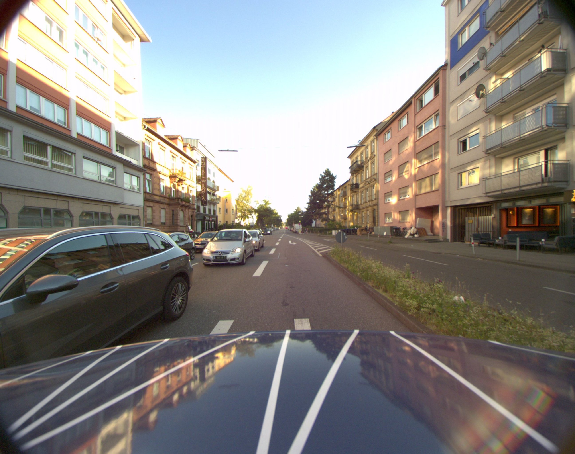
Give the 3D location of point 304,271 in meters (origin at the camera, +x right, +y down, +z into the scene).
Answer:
(0.60, 1.62, 7.75)

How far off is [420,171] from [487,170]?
711cm

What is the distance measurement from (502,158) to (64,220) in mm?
30271

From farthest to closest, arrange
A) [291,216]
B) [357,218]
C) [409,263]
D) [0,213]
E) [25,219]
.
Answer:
[291,216]
[357,218]
[25,219]
[0,213]
[409,263]

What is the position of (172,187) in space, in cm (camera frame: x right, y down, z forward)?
(-1684, -599, 2931)

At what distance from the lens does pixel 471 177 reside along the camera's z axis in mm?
15986

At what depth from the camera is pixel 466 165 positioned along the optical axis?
1575cm

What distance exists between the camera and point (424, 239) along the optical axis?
743 inches

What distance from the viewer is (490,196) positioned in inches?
525

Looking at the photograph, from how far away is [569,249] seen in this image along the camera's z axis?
9.78 metres

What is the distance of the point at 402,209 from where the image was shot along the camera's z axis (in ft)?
81.5

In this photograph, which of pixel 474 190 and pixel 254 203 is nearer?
pixel 474 190

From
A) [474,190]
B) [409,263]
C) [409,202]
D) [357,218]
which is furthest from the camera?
[357,218]

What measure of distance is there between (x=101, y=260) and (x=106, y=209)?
20.4 metres

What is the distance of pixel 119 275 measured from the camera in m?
2.64

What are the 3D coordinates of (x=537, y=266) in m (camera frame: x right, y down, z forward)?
(10.04, 1.50, 8.15)

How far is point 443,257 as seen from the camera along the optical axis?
11590mm

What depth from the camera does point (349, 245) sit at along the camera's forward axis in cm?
1902

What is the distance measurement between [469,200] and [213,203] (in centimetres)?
4091

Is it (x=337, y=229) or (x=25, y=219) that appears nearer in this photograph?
(x=25, y=219)

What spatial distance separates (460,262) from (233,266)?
10752 millimetres

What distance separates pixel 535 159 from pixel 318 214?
37287 mm

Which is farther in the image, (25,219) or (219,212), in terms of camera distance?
(219,212)
